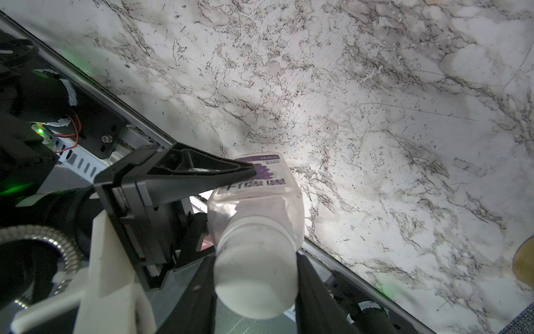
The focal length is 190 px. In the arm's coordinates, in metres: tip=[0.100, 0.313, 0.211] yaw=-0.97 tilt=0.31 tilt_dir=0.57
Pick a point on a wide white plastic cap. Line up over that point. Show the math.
Wide white plastic cap: pixel (257, 277)
Going straight down, the gripper lands at: (261, 268)
Error right in the picture ~ -0.002 m
Error up in the picture ~ 0.010 m (measured in the arm's xy plane; from this camera angle, the point appears below the landing spot)
Picture right, in the arm's axes = (cos(yaw), sin(yaw)) = (cos(-0.97), sin(-0.97)) = (0.565, -0.825)
Picture up, in the arm's axes = (-sin(yaw), cos(yaw)) = (0.825, 0.565)
Move = error right * picture right + error up * picture up = -0.002 * (0.565, -0.825) + 0.010 * (0.825, 0.565) = (0.007, 0.007) m
Target = tip + move = (0.100, 0.313) + (0.007, 0.007) = (0.107, 0.320) m
Length of the move = sqrt(0.007**2 + 0.007**2) = 0.010 m
Lined up before moving (within 0.02 m)? 0.010 < 0.02, so yes
